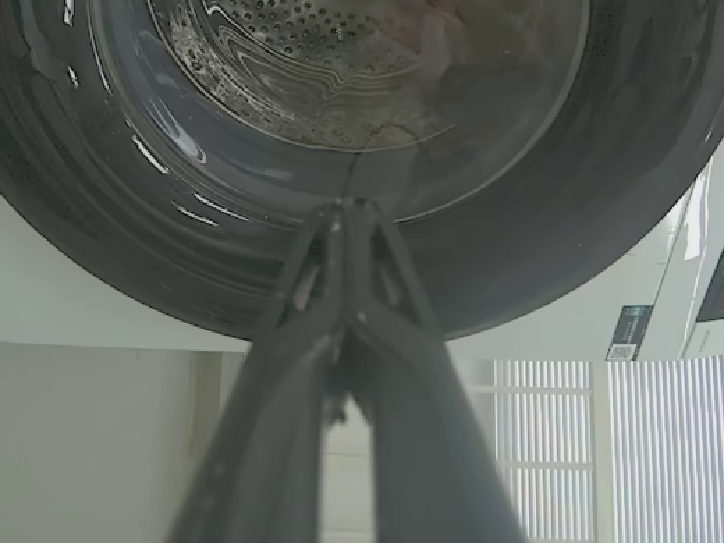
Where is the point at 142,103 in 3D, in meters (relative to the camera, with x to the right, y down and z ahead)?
(-0.157, -0.119, 0.473)

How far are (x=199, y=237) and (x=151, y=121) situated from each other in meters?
0.091

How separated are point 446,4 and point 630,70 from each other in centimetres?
12.7

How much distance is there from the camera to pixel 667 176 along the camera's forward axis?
431 millimetres

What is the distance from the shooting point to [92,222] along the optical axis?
48.4cm

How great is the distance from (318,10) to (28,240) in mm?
301

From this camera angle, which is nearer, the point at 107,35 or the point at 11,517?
the point at 107,35

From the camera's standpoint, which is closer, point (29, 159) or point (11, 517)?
point (29, 159)

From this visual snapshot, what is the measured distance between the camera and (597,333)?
1.928 ft

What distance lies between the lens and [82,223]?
483mm

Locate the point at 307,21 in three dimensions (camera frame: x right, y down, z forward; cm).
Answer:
(-4.0, -17.6, 46.5)

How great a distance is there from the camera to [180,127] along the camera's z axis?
497 millimetres

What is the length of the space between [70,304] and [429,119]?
13.78 inches

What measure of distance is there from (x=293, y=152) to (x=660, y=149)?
0.874 feet

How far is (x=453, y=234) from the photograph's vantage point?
1.644 ft

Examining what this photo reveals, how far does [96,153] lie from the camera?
1.501 feet

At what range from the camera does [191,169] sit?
50.1 centimetres

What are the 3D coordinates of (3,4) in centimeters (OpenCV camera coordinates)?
(-21.5, -15.9, 38.8)

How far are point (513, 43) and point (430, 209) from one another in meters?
0.133

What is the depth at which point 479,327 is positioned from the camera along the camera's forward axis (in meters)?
0.524
